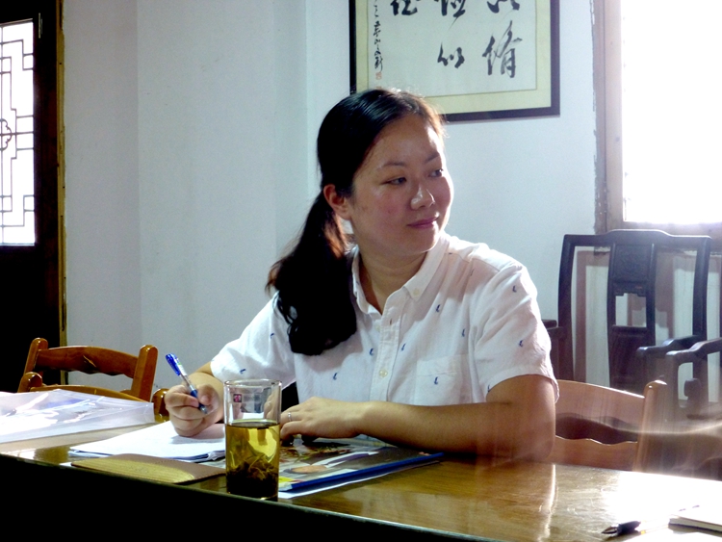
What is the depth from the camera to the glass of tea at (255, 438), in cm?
158.0
